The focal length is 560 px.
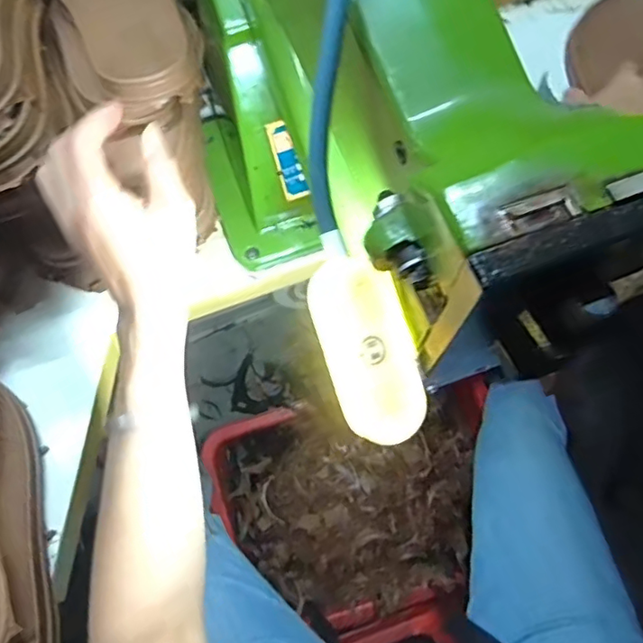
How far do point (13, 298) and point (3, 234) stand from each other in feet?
0.212

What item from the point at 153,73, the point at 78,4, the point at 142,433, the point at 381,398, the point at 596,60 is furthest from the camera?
the point at 596,60

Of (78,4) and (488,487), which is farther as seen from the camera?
(488,487)

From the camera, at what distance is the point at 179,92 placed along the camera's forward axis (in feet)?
1.333

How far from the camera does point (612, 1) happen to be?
65.9cm

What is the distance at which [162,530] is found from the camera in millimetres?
368

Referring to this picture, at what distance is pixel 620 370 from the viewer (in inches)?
48.15

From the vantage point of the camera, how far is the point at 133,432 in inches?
13.65

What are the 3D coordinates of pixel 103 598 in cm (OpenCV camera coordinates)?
(-13.5, 17.0, 34.9)

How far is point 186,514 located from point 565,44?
2.095ft

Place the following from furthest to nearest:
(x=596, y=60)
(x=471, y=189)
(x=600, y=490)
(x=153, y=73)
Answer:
(x=600, y=490) → (x=596, y=60) → (x=153, y=73) → (x=471, y=189)

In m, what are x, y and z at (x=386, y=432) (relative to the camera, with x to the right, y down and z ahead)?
(0.026, 0.045, 0.234)

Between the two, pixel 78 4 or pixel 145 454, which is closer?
pixel 145 454

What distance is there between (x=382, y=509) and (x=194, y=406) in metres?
0.536

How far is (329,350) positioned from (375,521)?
825 mm

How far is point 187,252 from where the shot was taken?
0.345 meters

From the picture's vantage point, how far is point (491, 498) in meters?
0.674

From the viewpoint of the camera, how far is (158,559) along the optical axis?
36.3 centimetres

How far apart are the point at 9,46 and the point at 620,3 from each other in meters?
0.661

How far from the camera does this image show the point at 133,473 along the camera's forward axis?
349mm

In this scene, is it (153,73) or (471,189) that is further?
(153,73)

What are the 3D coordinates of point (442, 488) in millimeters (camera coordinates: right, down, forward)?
(216, 299, 1054)

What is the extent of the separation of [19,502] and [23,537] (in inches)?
1.06
